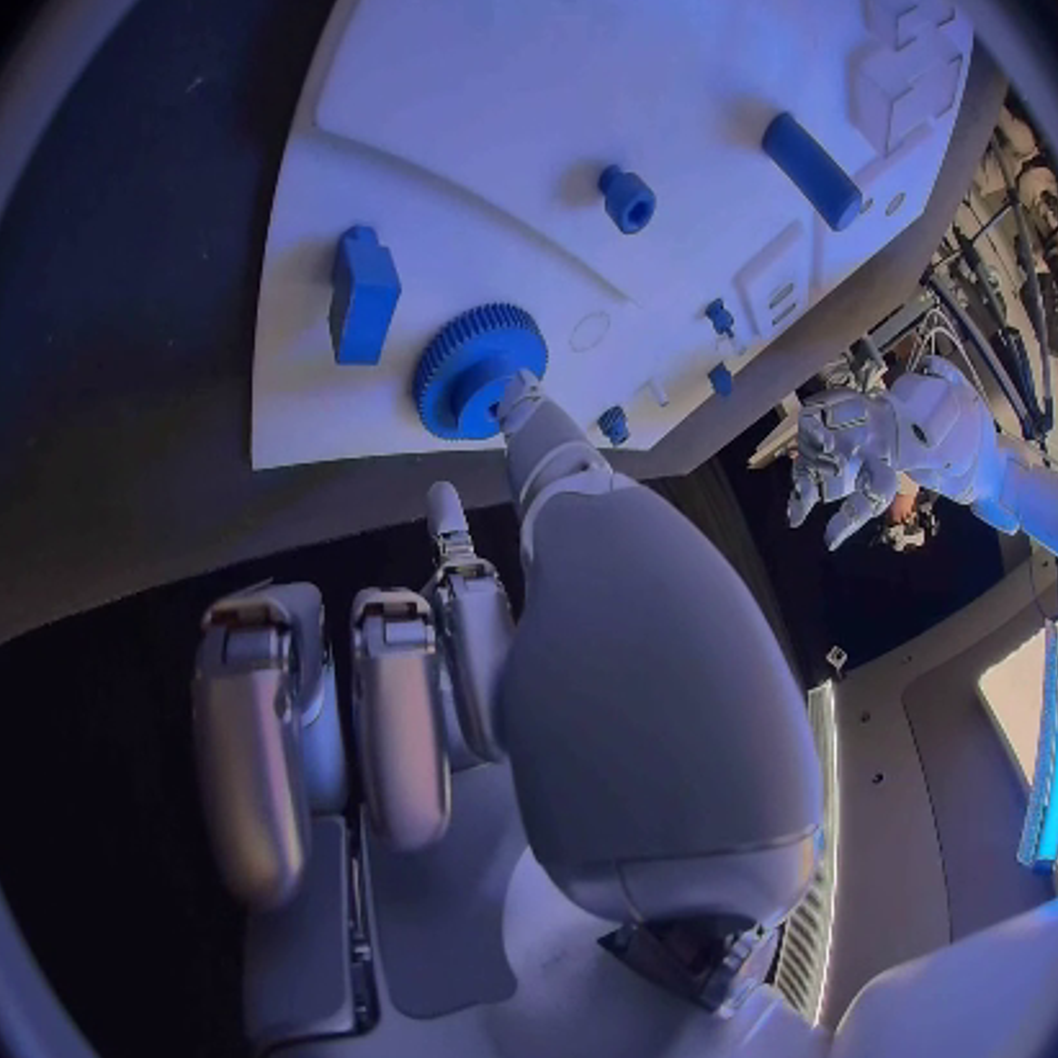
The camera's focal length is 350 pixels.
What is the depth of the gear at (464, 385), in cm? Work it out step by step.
True size: about 5.6 cm
Opposite edges: (429, 432), (522, 309)
Size in pixels = sqrt((522 - 429)^2 + (432 - 309)^2) = 154 px
Distance = focal length * true size / size in pixels = 350 * 5.6 / 154 = 12.7 cm
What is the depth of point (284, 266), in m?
0.066
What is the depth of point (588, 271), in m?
0.124
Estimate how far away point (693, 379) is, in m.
0.278
